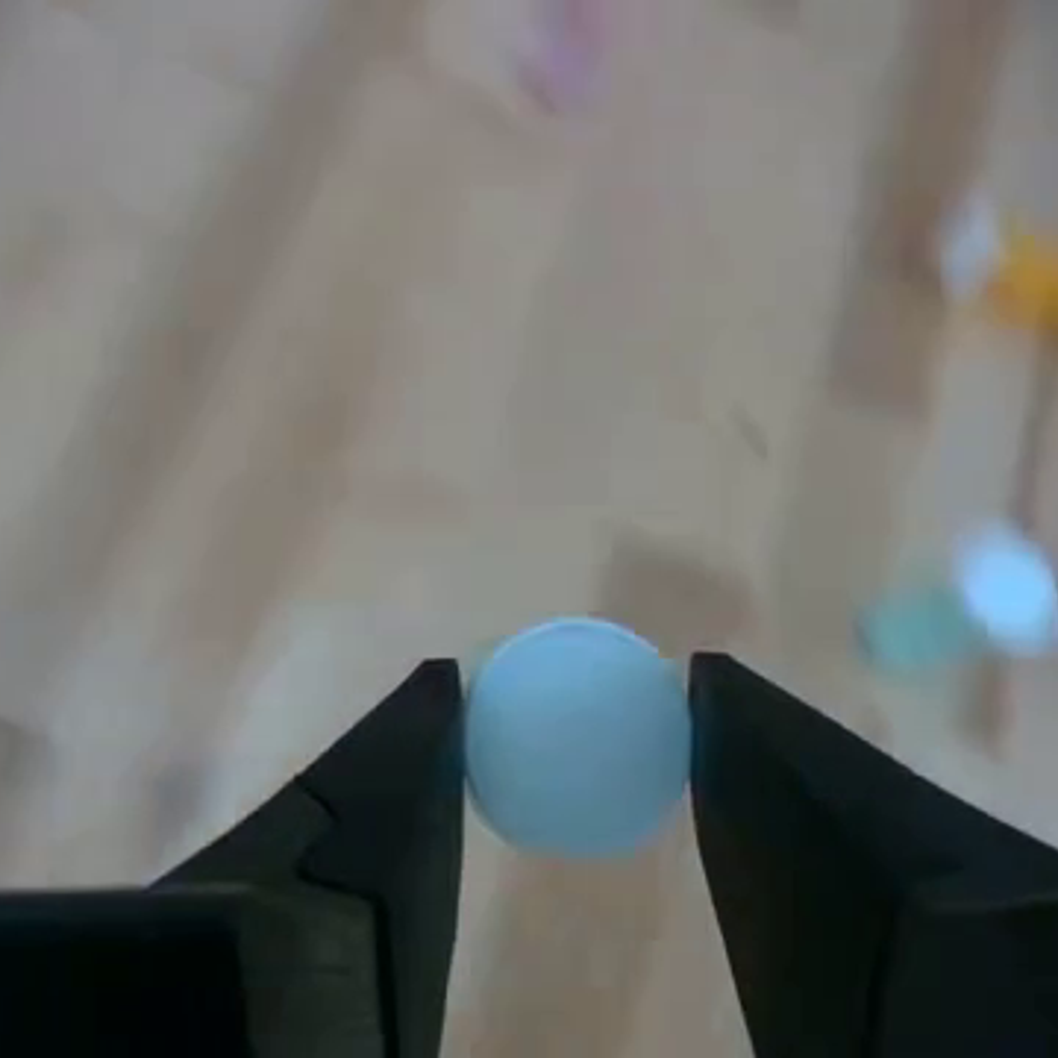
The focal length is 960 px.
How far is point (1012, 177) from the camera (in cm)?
34.8
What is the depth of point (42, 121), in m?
0.315
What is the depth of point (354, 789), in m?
0.073
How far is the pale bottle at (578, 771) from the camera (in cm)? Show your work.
Physical span ≈ 2.5 cm
Opposite edges: (578, 618), (578, 856)
Span in the image = 856 - 618 = 238 px
Distance = focal length × physical span / span in the image = 960 × 2.5 / 238 = 10.1 cm
